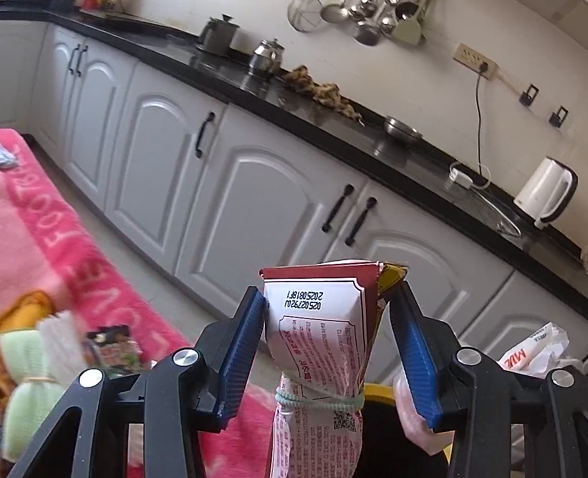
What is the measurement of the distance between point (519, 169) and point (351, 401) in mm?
1233

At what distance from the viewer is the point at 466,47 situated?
91.8 centimetres

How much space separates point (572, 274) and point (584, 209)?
53.6 cm

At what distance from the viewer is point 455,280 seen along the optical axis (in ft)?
2.221

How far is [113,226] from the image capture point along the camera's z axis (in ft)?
3.787

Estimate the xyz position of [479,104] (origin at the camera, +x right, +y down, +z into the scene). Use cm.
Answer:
(65.9, -47.8, 97.1)

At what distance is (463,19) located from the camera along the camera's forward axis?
0.880 meters

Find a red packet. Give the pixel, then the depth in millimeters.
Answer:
(318, 358), 98 millimeters

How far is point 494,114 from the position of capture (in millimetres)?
960

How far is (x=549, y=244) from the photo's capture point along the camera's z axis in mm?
805

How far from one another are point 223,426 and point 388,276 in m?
0.064

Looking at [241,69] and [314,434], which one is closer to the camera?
[314,434]

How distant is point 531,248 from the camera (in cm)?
63.0

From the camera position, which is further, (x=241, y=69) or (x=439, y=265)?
(x=241, y=69)

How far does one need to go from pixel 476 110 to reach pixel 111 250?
4.718ft

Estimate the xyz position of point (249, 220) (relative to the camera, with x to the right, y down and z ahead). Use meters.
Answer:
(-0.114, -0.046, 0.843)

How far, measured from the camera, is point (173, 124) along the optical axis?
84.5cm
